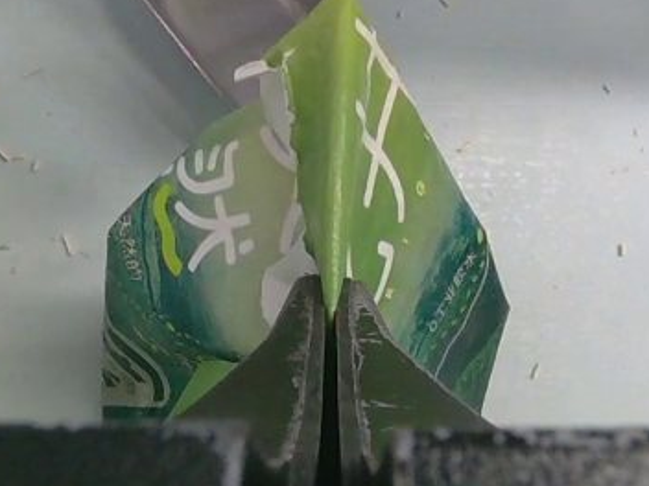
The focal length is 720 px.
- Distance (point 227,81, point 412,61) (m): 0.09
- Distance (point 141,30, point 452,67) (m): 0.15
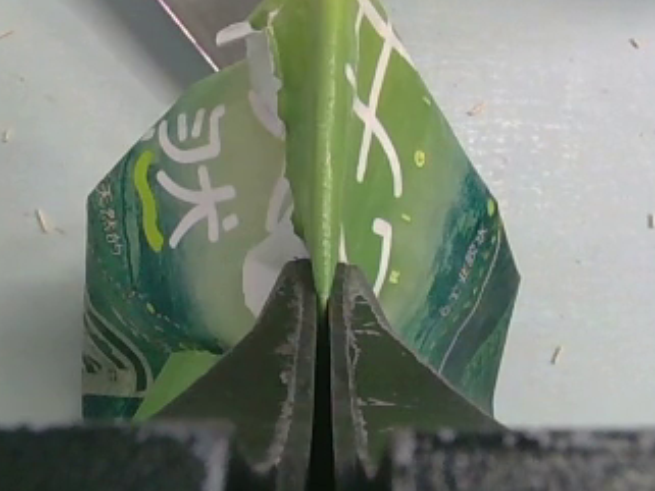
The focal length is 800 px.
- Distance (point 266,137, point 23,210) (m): 0.19
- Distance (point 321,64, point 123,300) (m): 0.08
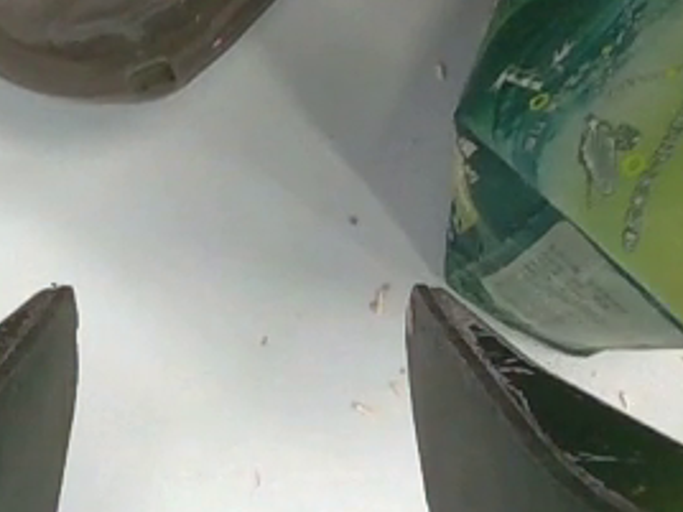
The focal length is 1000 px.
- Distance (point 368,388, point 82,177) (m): 0.14
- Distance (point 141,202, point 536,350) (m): 0.16
